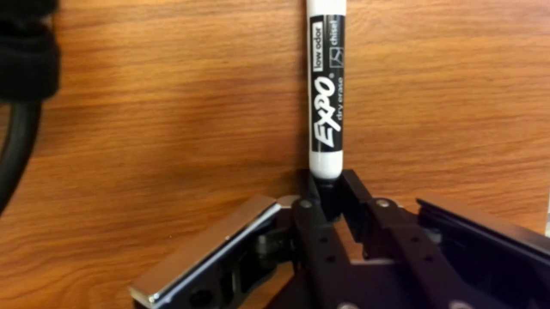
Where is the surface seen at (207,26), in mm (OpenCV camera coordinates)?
(-34, -65, 158)

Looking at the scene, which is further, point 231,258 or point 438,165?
point 438,165

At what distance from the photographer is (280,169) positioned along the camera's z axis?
181 millimetres

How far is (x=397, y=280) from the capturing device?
8.6 centimetres

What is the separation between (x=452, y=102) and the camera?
0.594ft

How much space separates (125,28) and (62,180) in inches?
3.44

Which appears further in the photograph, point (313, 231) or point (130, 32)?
point (130, 32)

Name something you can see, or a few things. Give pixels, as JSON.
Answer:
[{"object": "cable", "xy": [19, 142]}]

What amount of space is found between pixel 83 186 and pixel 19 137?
3.9cm

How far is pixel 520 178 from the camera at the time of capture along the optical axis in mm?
198

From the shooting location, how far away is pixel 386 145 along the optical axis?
183 mm

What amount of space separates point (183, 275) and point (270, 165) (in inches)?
3.81

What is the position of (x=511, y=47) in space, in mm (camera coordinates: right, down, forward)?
(132, -61, 176)

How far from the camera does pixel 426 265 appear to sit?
0.276 feet

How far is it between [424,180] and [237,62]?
0.13 metres

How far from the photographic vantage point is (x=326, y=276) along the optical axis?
82 mm

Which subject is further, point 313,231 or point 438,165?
point 438,165

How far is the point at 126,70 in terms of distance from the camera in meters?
0.16
